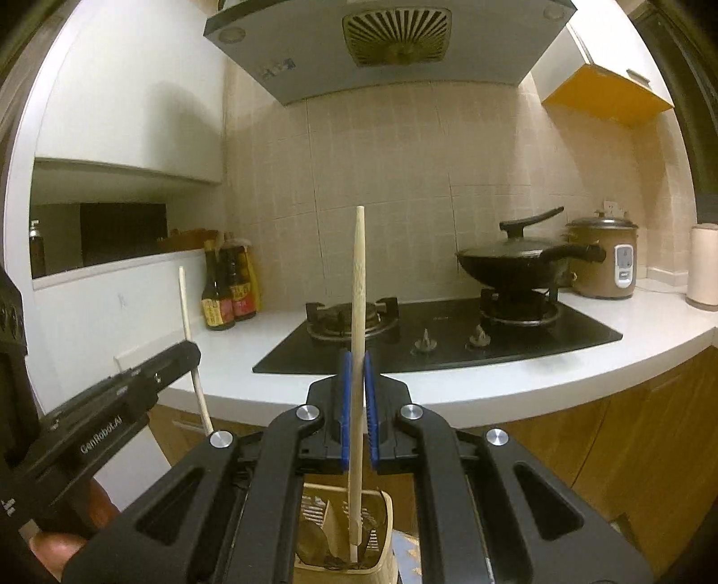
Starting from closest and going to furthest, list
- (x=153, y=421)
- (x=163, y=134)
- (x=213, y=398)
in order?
1. (x=213, y=398)
2. (x=153, y=421)
3. (x=163, y=134)

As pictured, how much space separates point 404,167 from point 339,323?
558 mm

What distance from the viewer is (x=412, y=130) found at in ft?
2.638

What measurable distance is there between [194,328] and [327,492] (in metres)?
0.748

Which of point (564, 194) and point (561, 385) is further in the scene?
point (564, 194)

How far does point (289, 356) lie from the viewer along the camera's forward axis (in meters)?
0.527

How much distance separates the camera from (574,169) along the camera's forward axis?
0.719 metres

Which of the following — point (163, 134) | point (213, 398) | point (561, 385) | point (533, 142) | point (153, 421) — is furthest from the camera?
point (533, 142)

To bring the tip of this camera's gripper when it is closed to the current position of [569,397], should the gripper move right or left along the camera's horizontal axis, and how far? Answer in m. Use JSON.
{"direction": "right", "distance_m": 0.314}

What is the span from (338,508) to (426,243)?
81.6 cm

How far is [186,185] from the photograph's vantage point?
820mm

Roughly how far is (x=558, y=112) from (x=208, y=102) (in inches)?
53.28

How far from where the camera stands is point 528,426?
13.22 inches

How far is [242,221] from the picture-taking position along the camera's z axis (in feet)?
3.143

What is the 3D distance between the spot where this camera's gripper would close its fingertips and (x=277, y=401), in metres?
0.299

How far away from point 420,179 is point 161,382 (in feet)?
2.924

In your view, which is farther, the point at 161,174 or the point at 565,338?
the point at 161,174

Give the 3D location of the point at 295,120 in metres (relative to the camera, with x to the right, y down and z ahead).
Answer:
(-0.232, -0.634, 0.852)

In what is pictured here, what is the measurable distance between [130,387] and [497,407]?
0.391 meters

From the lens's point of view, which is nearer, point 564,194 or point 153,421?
point 153,421

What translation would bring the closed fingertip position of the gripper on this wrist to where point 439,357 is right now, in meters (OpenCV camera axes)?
(0.135, 0.072, 0.315)

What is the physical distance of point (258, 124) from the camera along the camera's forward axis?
873mm

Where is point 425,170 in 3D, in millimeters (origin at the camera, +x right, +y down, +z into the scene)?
(220, -405, 828)

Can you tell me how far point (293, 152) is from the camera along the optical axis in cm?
87.9

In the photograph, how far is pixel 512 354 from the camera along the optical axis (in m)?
0.409

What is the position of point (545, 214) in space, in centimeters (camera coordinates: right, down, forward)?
(47.0, -19.9, 55.7)

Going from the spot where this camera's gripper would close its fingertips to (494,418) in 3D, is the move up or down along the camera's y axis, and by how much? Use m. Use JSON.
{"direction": "down", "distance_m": 0.139}
